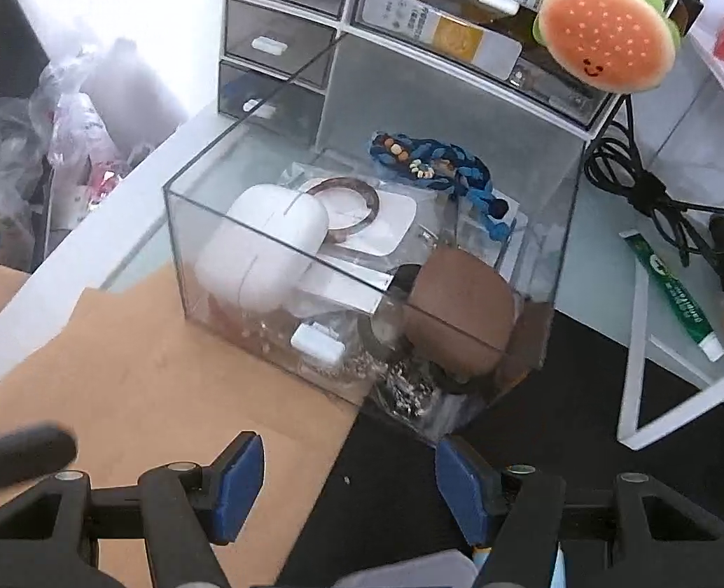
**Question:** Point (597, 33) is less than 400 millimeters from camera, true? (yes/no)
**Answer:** Yes.

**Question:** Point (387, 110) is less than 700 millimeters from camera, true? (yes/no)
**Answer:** Yes.

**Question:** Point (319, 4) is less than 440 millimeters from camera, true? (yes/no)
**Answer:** Yes.

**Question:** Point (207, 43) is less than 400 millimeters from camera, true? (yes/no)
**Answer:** No.

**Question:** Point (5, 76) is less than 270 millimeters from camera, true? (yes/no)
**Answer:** No.

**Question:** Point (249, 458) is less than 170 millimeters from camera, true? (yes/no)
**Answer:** Yes.

